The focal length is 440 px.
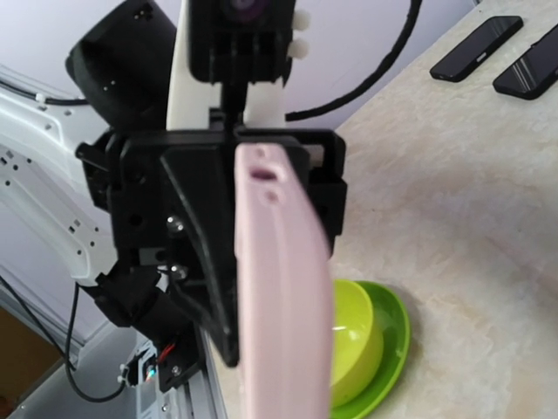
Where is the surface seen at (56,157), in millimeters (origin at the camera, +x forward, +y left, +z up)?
(307, 161, 38)

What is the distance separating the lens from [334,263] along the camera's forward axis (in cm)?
48.6

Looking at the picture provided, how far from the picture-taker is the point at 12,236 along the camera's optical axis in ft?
2.283

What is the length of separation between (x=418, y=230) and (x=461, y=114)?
0.611 feet

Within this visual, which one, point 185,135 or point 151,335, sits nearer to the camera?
point 185,135

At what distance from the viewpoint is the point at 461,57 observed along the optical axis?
1.975 feet

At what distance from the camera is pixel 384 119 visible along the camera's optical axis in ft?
2.122

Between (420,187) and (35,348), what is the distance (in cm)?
76.3

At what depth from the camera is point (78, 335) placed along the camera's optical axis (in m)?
0.787

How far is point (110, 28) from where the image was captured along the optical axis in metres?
0.210

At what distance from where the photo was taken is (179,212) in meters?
0.148

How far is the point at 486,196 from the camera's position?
399 mm

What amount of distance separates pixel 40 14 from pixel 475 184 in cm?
64.4

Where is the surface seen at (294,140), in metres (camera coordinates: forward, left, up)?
(0.172, -0.008, 0.027)

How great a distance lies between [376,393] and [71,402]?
556mm

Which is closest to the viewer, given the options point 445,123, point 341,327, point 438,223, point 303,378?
point 303,378

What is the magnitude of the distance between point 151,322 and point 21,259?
13.28 inches

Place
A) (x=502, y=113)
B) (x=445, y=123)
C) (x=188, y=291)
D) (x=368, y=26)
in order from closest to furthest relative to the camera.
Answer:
(x=188, y=291), (x=502, y=113), (x=445, y=123), (x=368, y=26)

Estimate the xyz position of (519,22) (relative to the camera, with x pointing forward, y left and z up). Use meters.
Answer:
(0.569, -0.355, 0.272)

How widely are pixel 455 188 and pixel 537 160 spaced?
3.43 inches

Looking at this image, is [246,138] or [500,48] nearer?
[246,138]

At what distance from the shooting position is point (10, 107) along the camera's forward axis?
1.031 feet

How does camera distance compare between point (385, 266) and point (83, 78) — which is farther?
point (385, 266)
